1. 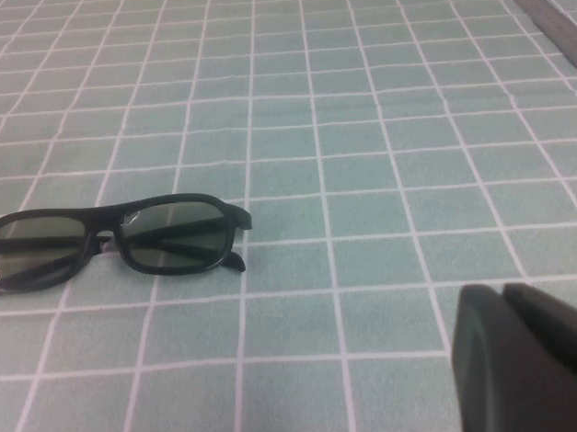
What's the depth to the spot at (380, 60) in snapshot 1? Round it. 0.49 m.
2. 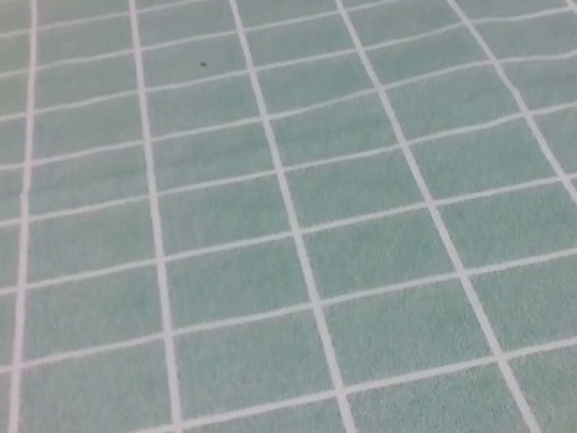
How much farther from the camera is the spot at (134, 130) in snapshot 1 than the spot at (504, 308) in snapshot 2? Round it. 0.10 m.
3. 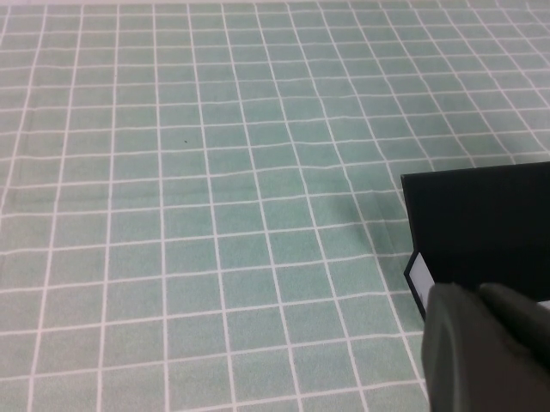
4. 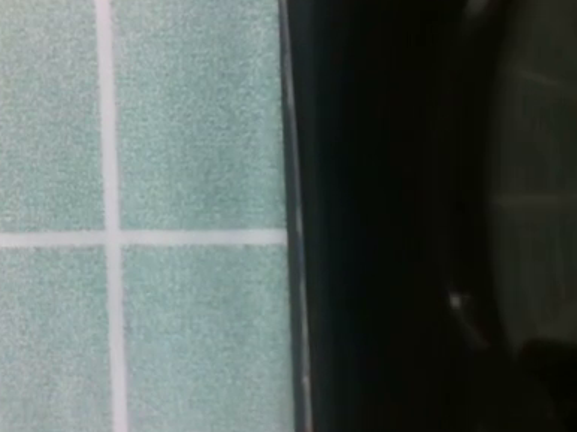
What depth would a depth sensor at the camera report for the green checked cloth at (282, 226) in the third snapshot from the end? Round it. 0.38 m.
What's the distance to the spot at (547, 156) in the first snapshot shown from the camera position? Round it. 0.37 m.
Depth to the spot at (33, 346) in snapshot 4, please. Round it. 0.17 m.
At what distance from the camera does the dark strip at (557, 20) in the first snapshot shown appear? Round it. 0.53 m.
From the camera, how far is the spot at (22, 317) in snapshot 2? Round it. 0.36 m.
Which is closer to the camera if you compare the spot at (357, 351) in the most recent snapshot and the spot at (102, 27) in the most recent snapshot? The spot at (357, 351) in the most recent snapshot.
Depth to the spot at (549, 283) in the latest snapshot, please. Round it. 0.13 m.
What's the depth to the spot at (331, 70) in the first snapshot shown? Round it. 0.48 m.
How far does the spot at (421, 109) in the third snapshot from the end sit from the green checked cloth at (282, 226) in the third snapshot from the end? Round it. 0.09 m.
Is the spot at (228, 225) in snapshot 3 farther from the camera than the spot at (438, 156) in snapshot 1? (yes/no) Yes.
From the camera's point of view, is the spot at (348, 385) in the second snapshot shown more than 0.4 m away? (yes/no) No.
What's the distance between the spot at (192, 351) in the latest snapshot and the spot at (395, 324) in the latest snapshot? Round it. 0.05 m.
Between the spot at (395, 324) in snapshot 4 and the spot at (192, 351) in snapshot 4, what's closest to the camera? The spot at (395, 324) in snapshot 4.
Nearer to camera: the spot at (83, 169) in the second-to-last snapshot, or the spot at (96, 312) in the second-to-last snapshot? The spot at (96, 312) in the second-to-last snapshot.
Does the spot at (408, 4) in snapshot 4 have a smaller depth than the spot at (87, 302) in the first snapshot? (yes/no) Yes.
